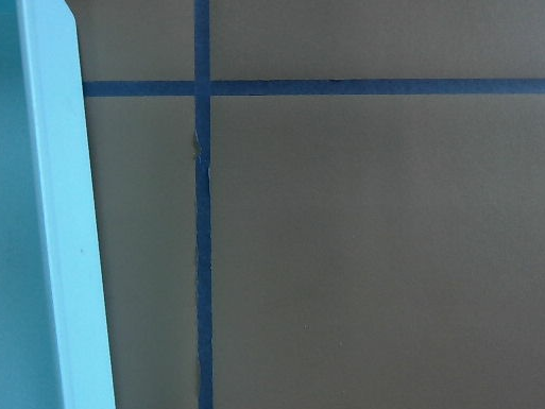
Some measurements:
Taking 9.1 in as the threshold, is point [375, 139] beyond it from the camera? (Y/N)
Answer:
Y
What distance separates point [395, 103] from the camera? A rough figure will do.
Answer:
In this image, the depth of point [395, 103] is roughly 13 in.
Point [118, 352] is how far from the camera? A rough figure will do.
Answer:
Relative to the camera, point [118, 352] sits at a depth of 13 in.
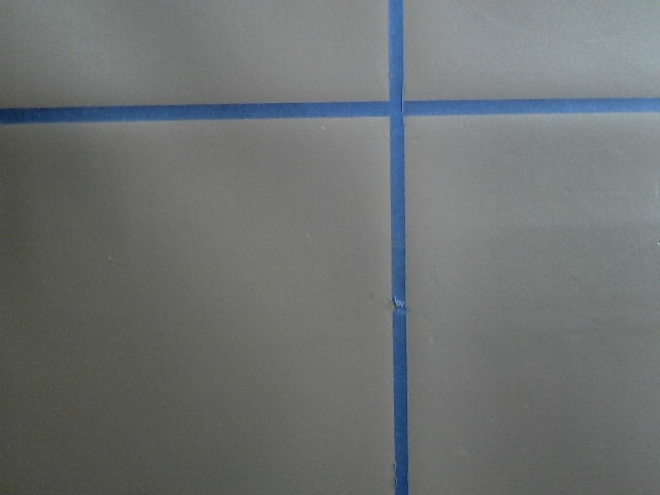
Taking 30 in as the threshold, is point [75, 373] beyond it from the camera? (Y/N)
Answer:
N
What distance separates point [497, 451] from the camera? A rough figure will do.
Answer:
In this image, the depth of point [497, 451] is roughly 14 in.
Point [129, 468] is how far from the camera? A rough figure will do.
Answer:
Relative to the camera, point [129, 468] sits at a depth of 13 in.
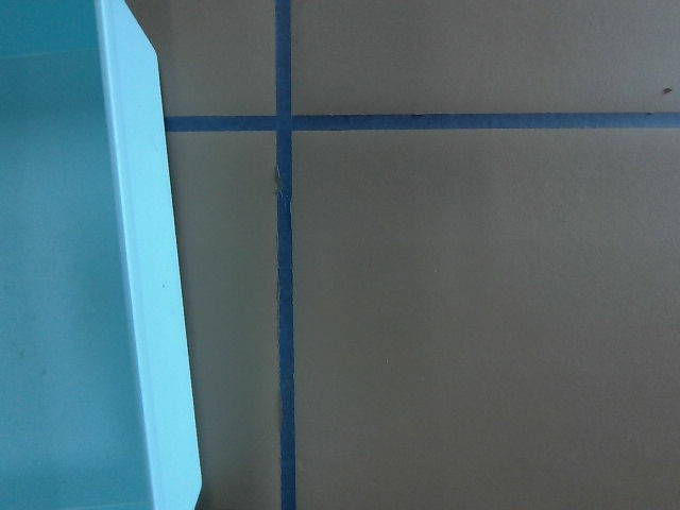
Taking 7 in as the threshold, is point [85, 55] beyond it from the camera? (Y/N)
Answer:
Y
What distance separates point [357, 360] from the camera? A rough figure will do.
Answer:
In this image, the depth of point [357, 360] is roughly 13 in.
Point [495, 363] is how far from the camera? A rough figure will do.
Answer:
Relative to the camera, point [495, 363] sits at a depth of 13 in.
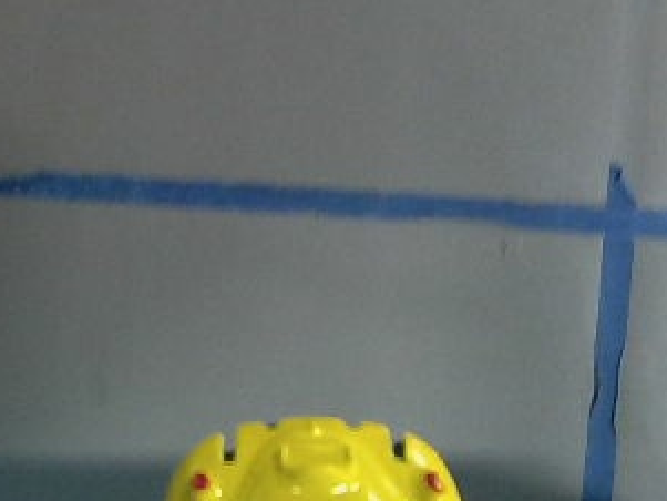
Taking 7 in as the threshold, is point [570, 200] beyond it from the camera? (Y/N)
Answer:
Y
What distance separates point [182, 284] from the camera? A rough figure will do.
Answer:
In this image, the depth of point [182, 284] is roughly 14 in.
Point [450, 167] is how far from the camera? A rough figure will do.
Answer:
Relative to the camera, point [450, 167] sits at a depth of 14 in.
